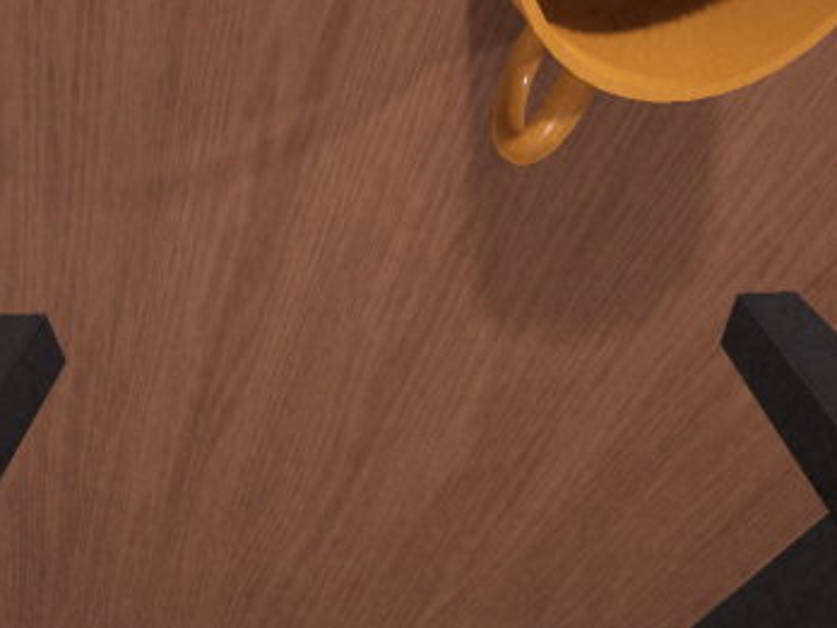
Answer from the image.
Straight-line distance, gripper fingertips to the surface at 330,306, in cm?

around 19.7 cm

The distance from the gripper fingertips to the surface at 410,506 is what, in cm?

around 31.3 cm

